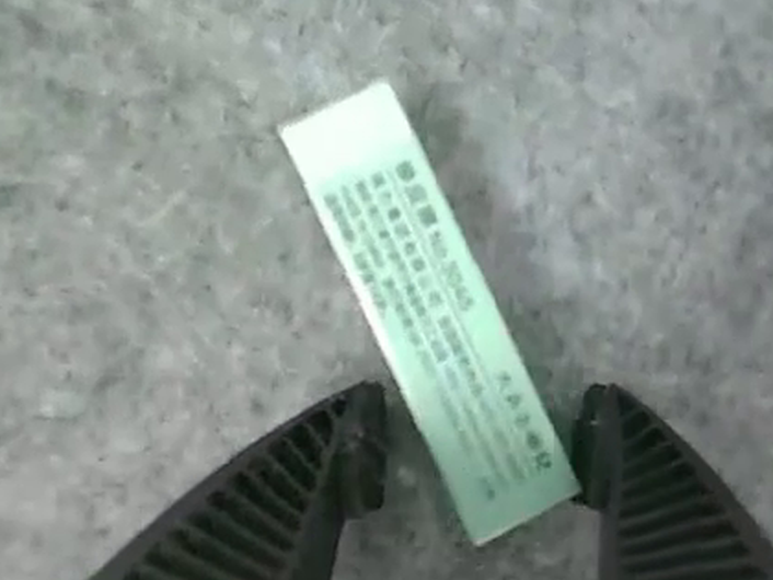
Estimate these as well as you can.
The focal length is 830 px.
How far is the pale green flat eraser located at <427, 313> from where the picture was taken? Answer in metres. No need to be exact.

0.12 metres.

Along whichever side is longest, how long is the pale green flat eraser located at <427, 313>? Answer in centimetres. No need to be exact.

6 centimetres.

